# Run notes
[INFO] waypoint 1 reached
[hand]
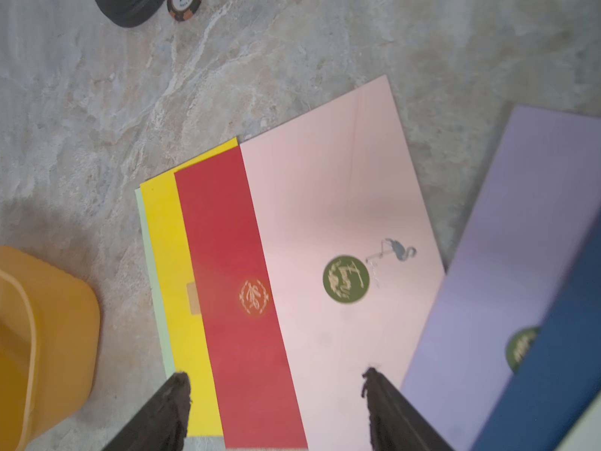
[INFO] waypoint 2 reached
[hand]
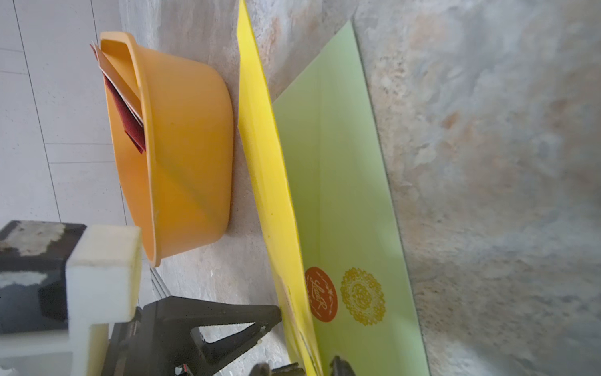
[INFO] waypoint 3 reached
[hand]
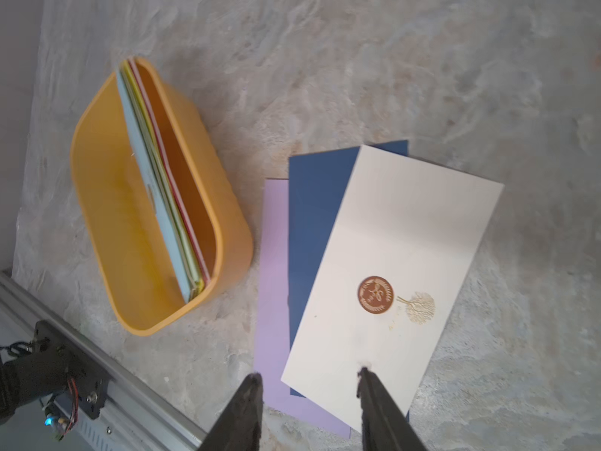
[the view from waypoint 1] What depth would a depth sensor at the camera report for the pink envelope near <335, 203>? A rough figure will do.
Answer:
18 centimeters
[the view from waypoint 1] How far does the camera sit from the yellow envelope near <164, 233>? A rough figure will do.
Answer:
23 centimeters
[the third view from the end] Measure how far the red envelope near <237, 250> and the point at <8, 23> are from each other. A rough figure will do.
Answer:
48 centimeters
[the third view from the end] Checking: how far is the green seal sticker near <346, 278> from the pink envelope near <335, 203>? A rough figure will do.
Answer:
5 centimeters
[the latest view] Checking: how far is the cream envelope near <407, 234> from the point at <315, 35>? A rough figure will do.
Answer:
20 centimeters
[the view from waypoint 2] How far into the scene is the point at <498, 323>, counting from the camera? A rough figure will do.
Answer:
8 centimeters
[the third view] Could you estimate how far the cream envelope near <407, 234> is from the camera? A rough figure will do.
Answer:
21 centimeters
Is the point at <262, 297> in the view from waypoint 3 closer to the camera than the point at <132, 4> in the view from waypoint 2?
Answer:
yes
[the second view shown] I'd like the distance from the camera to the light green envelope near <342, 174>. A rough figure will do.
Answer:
13 centimeters
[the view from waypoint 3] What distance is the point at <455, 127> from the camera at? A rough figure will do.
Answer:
20 centimeters
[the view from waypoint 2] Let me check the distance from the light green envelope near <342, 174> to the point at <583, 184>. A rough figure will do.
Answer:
8 centimeters
